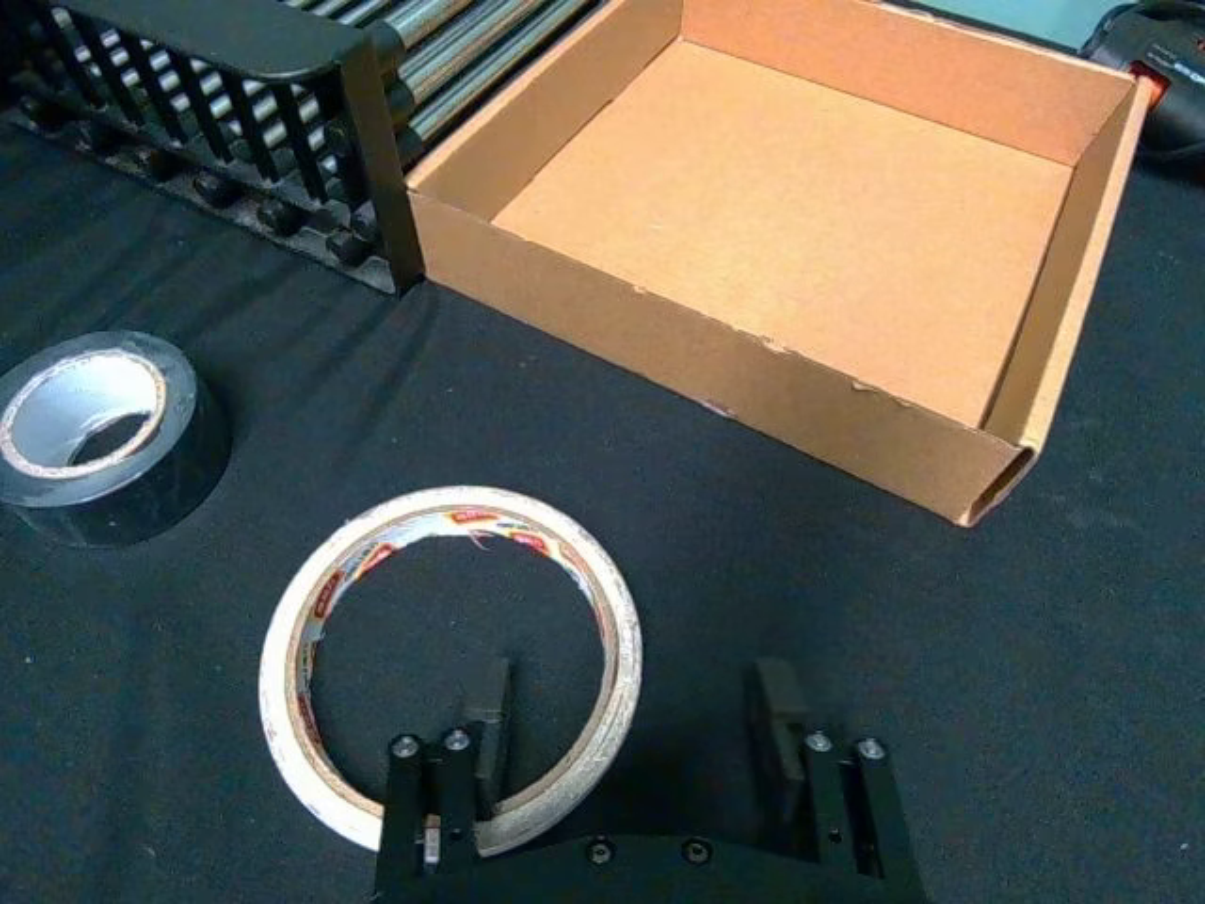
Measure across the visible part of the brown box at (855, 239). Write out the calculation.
True span ≈ 20.1 cm
Edges: (472, 119), (1084, 312)
Span in the image = √((1084 − 472)² + (312 − 119)²) = 642 px
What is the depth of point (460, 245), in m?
0.240
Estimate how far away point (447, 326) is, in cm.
25.2
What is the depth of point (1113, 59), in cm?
28.8
